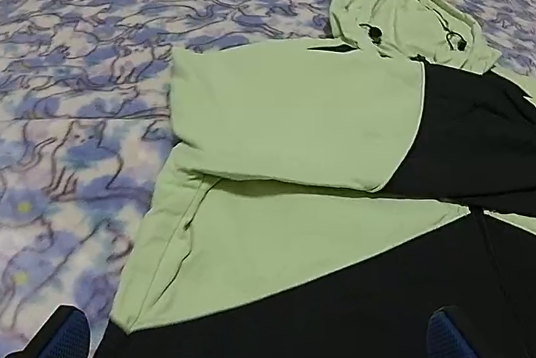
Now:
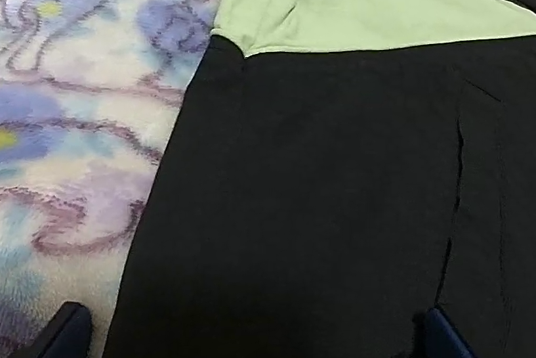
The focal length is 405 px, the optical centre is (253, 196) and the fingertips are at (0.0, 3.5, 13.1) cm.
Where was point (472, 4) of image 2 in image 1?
[350, 226]
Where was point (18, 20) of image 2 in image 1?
[1, 284]
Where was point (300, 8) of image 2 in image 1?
[178, 280]
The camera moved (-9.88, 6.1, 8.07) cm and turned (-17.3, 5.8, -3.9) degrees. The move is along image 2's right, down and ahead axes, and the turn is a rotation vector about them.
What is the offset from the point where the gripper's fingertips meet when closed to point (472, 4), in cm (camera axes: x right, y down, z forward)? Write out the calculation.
In image 1: (350, 226)
Lens distortion: too large to triangulate
Depth ≈ 21.5 cm
Right of the camera ≈ 14.3 cm
Down from the camera ≈ -12.5 cm
From the fingertips = (right, down, depth) − fingertips = (14.3, -12.5, 21.5) − (0.0, 3.5, 13.1) = (14.3, -16.0, 8.4) cm
Is that point where the fingertips would close? no
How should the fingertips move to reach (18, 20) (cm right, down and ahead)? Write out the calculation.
In image 1: (1, 284)
Lens distortion: too large to triangulate
Depth ≈ 15.5 cm
Right of the camera ≈ -11.2 cm
Down from the camera ≈ -8.3 cm
From the fingertips = (right, down, depth) − fingertips = (-11.2, -8.3, 15.5) − (0.0, 3.5, 13.1) = (-11.2, -11.8, 2.4) cm
Is that point where the fingertips would close? no
